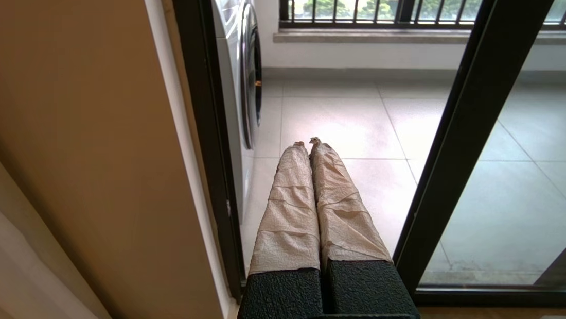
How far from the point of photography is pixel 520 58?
50.5cm

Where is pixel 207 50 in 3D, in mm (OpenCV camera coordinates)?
(-115, -166, 512)

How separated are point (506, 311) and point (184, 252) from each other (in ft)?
3.02

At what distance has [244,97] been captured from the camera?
3.273ft

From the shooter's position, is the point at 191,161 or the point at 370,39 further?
the point at 370,39

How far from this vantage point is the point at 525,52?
1.633 feet

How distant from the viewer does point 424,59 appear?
2183mm

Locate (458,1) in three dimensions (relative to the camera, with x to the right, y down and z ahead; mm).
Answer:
(1066, -960, 2047)

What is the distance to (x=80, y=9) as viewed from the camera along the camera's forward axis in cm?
38.8

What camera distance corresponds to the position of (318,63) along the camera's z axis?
220.7 cm

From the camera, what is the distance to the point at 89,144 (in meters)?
0.51

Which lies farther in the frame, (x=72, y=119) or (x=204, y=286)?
(x=204, y=286)

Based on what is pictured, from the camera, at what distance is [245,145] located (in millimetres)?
1114

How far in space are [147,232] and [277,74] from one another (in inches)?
69.51

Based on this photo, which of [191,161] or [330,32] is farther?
[330,32]

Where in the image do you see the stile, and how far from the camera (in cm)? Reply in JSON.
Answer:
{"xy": [463, 136], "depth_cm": 60.3}

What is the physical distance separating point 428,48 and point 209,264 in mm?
2019

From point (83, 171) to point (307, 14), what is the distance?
6.238ft
